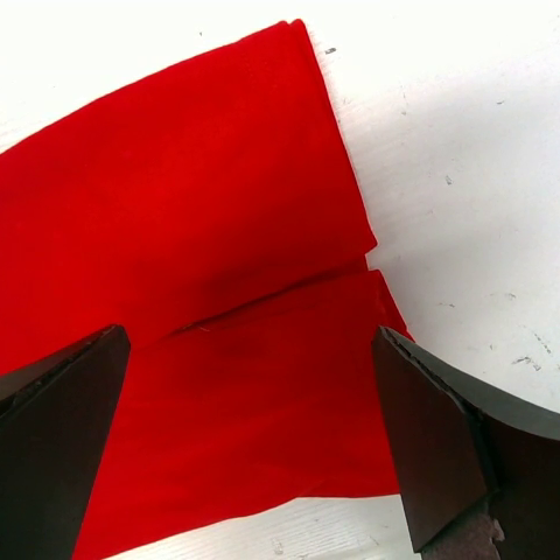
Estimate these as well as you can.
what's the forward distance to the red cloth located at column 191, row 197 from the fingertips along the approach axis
0.073m
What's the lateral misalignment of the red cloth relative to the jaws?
left 0.027m
